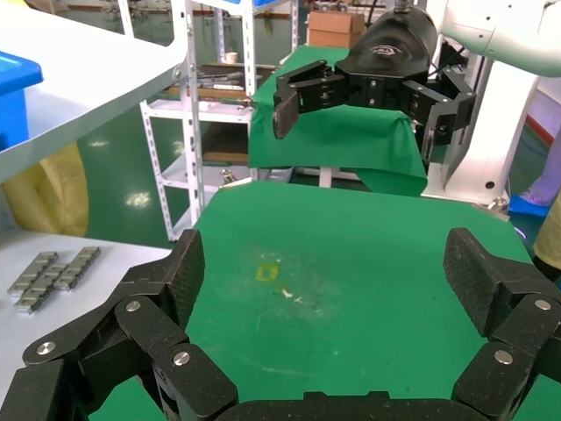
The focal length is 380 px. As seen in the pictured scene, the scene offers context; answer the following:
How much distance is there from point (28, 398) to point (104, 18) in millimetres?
4999

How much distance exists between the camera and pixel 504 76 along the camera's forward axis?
139.7 cm

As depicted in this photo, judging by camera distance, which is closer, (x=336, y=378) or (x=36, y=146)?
(x=36, y=146)

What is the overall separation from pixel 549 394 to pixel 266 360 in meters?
0.332

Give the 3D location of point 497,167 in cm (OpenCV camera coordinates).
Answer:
(93.1, -18.3, 159.1)

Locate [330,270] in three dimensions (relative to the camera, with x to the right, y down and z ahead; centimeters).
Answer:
(7.9, 9.3, 59.0)

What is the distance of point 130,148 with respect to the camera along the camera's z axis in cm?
254.5

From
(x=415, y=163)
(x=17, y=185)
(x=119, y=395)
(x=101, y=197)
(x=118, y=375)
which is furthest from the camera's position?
(x=101, y=197)

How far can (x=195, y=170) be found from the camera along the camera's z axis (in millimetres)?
668

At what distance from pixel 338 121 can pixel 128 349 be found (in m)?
1.209

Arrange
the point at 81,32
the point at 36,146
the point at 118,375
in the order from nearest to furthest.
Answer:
the point at 118,375, the point at 36,146, the point at 81,32

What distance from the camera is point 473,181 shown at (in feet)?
5.440

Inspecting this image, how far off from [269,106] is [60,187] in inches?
26.32

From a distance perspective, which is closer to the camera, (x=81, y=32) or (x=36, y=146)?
(x=36, y=146)

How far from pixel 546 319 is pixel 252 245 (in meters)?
0.552

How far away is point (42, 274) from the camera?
2.235 feet

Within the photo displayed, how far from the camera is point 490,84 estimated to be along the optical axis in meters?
1.428

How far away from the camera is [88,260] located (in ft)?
2.345

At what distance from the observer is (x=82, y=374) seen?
9.6 centimetres

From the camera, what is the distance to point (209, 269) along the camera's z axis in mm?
585

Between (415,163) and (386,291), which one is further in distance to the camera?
(415,163)

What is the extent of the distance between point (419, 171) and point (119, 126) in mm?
2331

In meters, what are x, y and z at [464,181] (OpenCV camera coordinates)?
(0.822, -0.131, 1.668)
